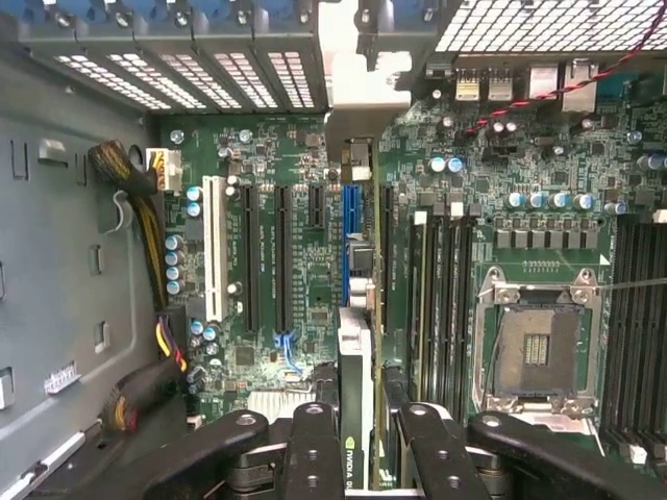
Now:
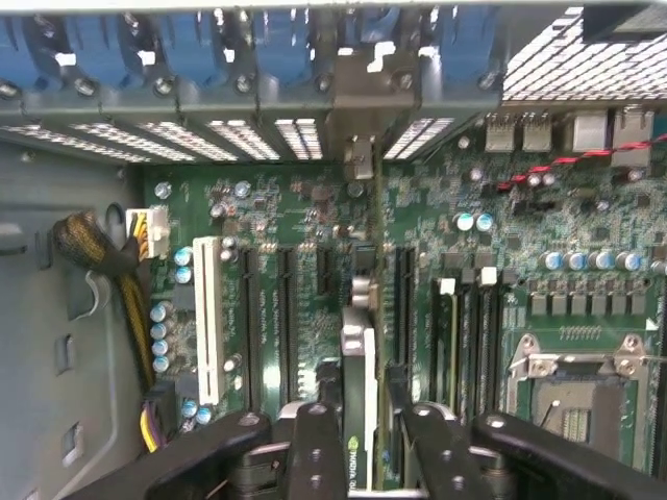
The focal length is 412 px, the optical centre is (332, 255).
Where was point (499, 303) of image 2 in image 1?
[469, 238]
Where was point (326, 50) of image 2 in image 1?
out of view
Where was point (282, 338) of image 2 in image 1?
[279, 266]
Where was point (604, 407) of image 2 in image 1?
[562, 333]
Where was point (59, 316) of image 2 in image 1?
[92, 228]
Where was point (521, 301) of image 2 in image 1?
[489, 237]
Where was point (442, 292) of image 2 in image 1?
[416, 223]
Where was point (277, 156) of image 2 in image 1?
[275, 104]
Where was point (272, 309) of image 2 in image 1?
[270, 242]
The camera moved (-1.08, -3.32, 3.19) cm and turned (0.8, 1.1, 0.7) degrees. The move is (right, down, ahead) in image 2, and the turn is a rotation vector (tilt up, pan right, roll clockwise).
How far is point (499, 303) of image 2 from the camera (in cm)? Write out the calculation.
Match in image 1: (469, 238)
Lens distortion: small
Without the rotation = (469, 238) rotated by (-0.8, -1.1, -0.7) degrees = (460, 242)
Disparity in y = 242 - 303 = -61 px
Pixels from centre = 242 - 255 = -13 px
Depth = (focal length · move down - pixels from centre · move ahead) / disparity = (412 · (-3.32) - (-13) · 3.19) / (-61) = (-1367.84 - (-41.47)) / (-61) = -1326.37 / (-61) = 21.7 cm
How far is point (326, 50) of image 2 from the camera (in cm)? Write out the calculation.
Match in image 1: out of view, so can't triangulate
Depth ≈ 10.1 cm
